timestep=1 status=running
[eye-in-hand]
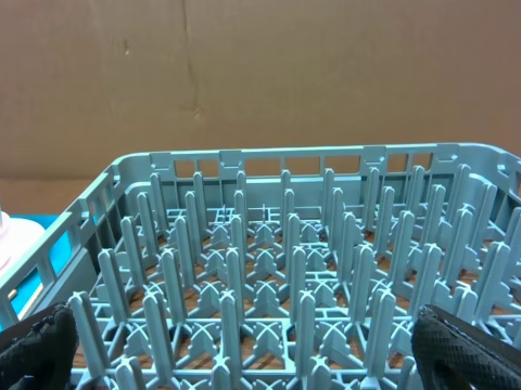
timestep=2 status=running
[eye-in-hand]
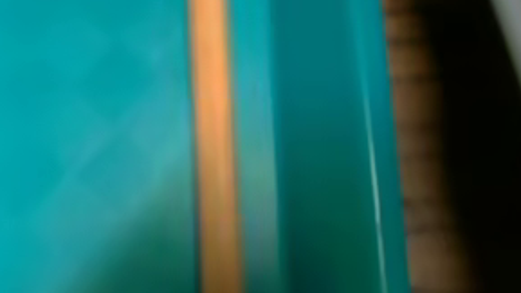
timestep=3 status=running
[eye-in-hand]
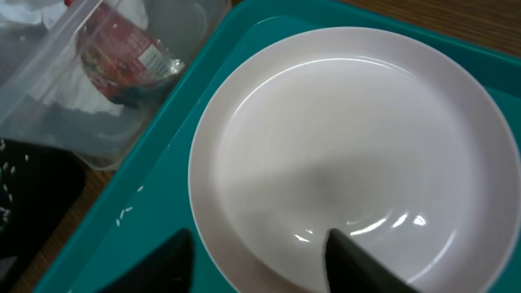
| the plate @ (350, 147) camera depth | 17 cm. |
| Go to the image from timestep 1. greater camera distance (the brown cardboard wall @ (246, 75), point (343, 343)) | The brown cardboard wall @ (246, 75). |
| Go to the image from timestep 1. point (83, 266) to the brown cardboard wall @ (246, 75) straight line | 37 cm. |
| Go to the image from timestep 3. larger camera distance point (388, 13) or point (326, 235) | Point (388, 13). |
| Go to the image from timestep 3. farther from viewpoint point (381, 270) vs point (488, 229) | Point (488, 229). |
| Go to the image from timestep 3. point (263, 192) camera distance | 18 cm. |
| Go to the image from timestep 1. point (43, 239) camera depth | 28 cm. |
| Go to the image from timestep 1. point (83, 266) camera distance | 34 cm. |
